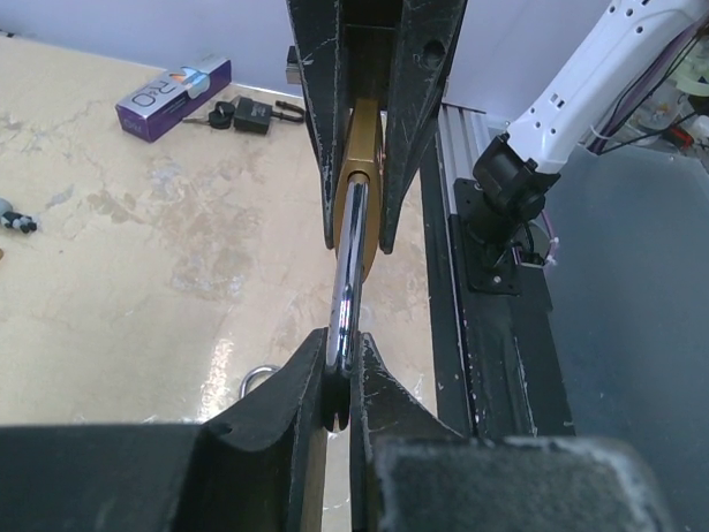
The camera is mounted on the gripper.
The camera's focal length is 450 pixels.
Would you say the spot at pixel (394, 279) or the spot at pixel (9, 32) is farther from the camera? The spot at pixel (9, 32)
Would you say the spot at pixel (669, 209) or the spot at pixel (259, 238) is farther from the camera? The spot at pixel (669, 209)
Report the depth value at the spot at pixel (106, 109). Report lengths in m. Approximately 0.622 m
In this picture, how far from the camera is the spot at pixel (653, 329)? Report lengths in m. Approximately 0.577 m
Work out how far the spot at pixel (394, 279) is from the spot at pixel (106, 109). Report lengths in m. Approximately 0.460 m
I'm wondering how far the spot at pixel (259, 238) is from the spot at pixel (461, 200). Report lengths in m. Approximately 0.291 m
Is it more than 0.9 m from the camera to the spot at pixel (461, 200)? No
